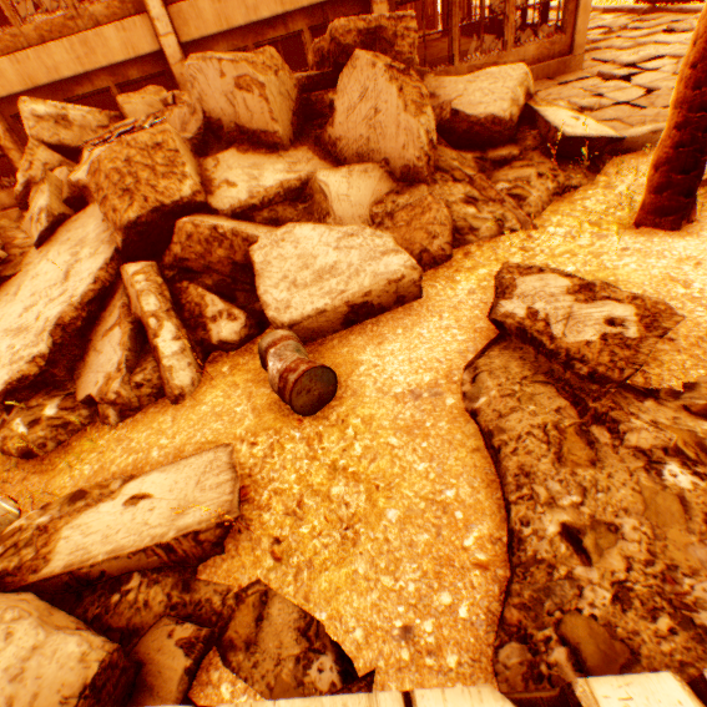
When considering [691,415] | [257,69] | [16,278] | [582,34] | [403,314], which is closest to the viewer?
[691,415]

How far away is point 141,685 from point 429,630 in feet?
6.34

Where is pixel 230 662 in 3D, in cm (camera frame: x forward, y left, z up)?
(261, 84, -210)

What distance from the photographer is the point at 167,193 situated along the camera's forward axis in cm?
577

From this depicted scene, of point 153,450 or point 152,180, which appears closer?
point 153,450

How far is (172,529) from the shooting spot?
300cm

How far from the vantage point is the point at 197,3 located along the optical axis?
362 inches

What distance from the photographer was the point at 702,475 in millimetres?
2598

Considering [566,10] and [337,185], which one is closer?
[337,185]

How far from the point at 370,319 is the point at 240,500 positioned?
2.59 meters

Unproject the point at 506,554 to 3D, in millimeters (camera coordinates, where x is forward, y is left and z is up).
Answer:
(2710, -1037, -1367)

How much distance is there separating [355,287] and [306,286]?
1.94ft

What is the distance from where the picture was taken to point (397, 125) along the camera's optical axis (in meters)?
6.17

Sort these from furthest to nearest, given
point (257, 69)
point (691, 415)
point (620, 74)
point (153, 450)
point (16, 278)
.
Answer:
point (620, 74) → point (16, 278) → point (257, 69) → point (153, 450) → point (691, 415)

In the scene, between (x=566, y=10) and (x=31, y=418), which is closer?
(x=31, y=418)

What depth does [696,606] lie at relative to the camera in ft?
6.97

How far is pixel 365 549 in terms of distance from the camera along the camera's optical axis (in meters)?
2.95

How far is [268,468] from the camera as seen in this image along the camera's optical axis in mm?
3530

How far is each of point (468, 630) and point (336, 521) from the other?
1.14 meters

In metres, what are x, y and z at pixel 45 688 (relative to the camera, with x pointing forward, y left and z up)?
(2.06, 1.69, -1.84)

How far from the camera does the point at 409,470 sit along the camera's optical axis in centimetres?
328

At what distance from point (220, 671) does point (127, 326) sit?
13.7ft

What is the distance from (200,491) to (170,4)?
11.3 meters
